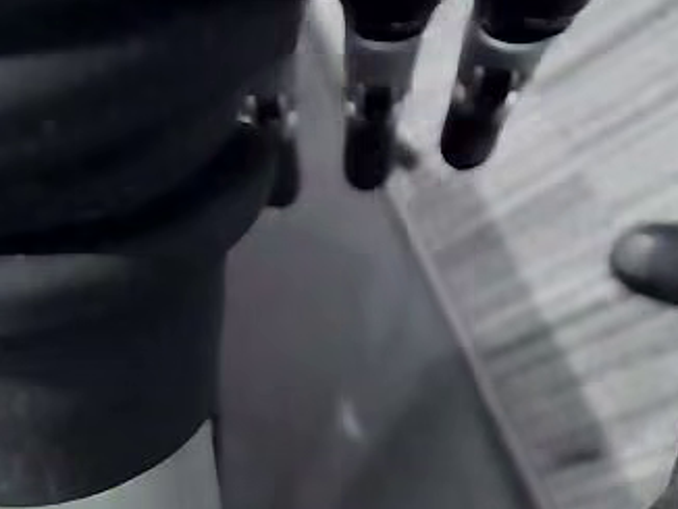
[INFO] relative depth the point at (375,125) wrt the point at (84,431): 11.1 cm
[INFO] the point at (152,449) depth from viewpoint: 7.8 cm
[INFO] d(the point at (375,125), the point at (558,183)): 44.8 cm
[INFO] camera distance the point at (558,183) minus the point at (40,104): 53.7 cm
[INFO] straight-line distance the point at (152,449) to the point at (589,158): 56.3 cm
[INFO] measured distance the point at (84,431) to the point at (40,104): 3.9 cm
[INFO] the point at (169,256) observed depth: 6.4 cm
